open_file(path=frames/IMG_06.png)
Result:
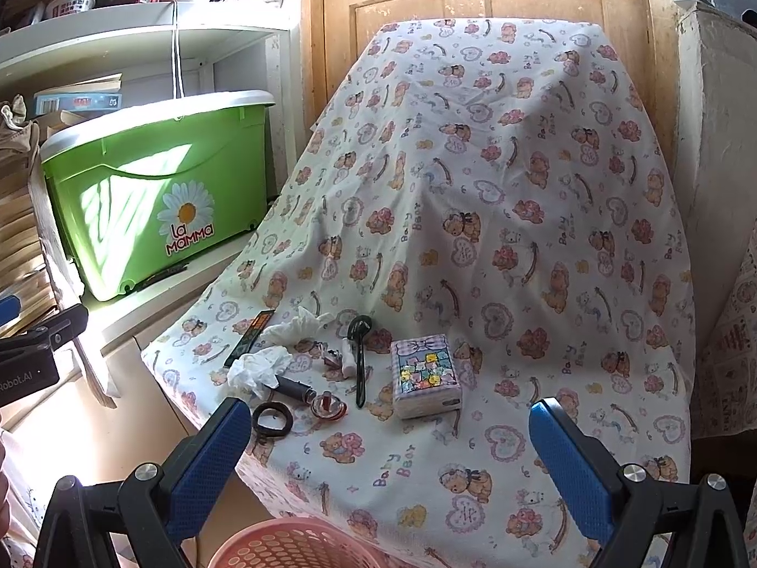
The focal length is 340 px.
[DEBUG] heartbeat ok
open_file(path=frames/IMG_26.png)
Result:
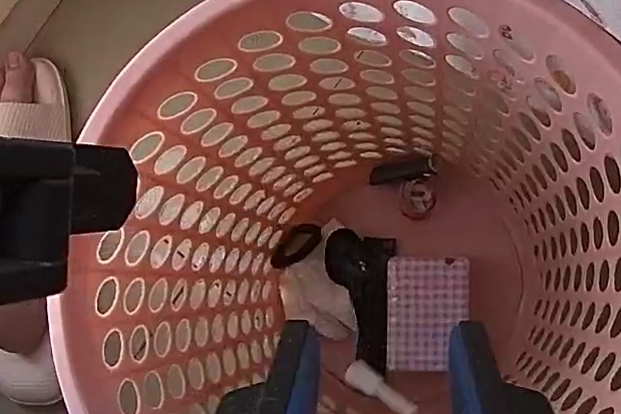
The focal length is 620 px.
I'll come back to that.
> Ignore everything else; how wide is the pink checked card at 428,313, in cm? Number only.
5.1
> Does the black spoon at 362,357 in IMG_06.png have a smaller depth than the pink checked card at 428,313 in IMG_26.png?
Yes.
